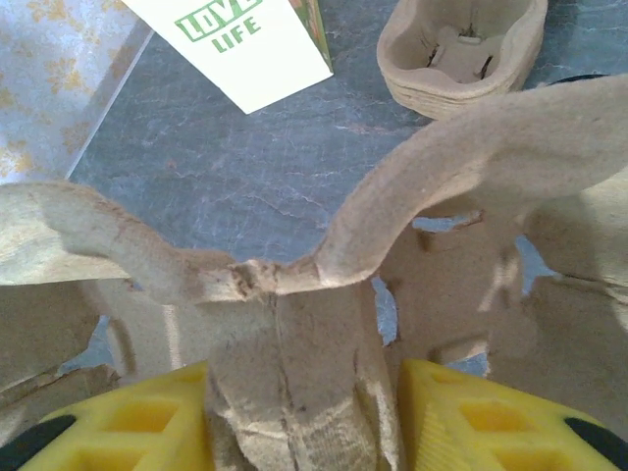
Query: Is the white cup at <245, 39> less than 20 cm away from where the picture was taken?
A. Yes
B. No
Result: B. No
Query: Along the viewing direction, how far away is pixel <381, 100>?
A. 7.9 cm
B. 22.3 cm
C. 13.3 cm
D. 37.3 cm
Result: D. 37.3 cm
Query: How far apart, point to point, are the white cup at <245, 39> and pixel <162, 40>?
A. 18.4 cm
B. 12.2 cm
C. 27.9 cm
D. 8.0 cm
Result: C. 27.9 cm
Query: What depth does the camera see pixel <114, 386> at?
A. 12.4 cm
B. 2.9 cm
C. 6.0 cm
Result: A. 12.4 cm
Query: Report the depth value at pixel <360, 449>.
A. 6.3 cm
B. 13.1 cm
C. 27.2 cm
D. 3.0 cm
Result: A. 6.3 cm
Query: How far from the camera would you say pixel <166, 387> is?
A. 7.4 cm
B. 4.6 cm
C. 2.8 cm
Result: A. 7.4 cm
